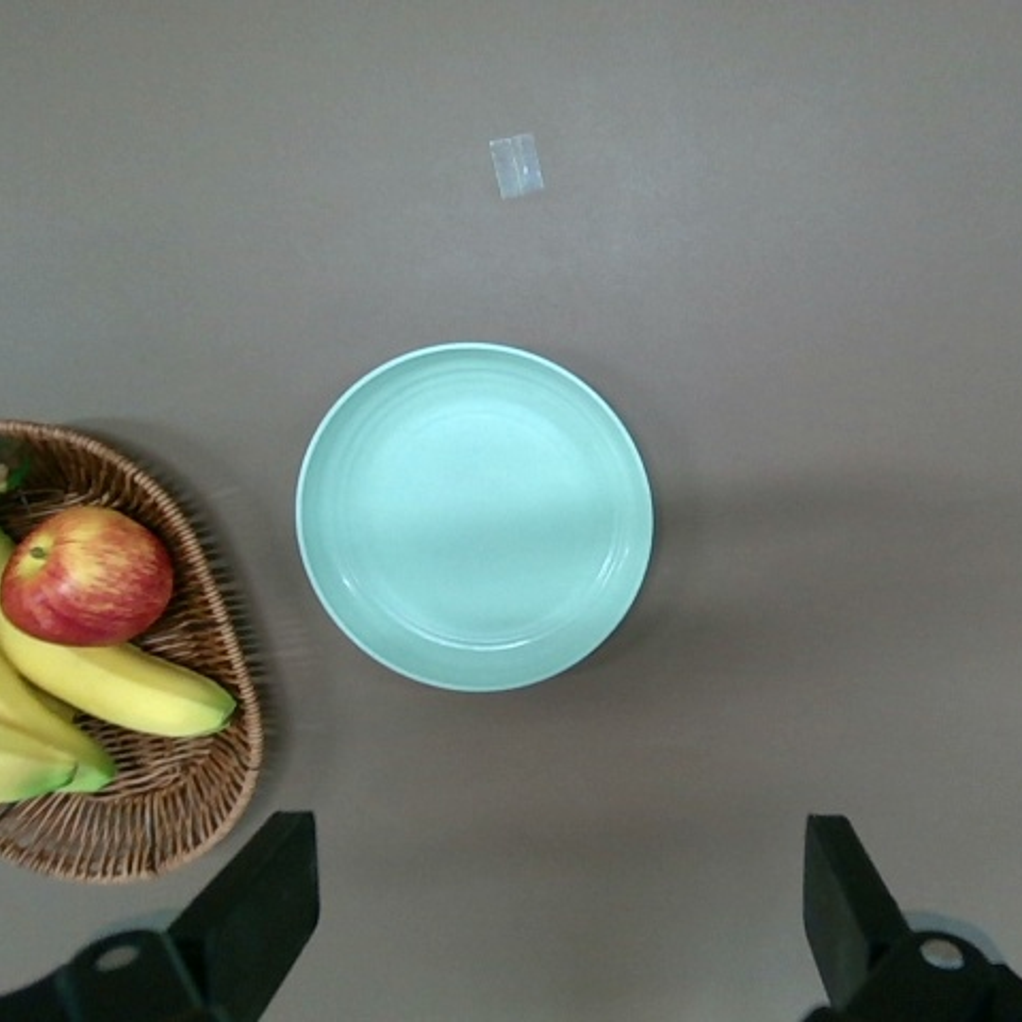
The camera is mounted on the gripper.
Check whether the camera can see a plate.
yep
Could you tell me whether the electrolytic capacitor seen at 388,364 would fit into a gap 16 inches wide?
I don't see any electrolytic capacitor in this image.
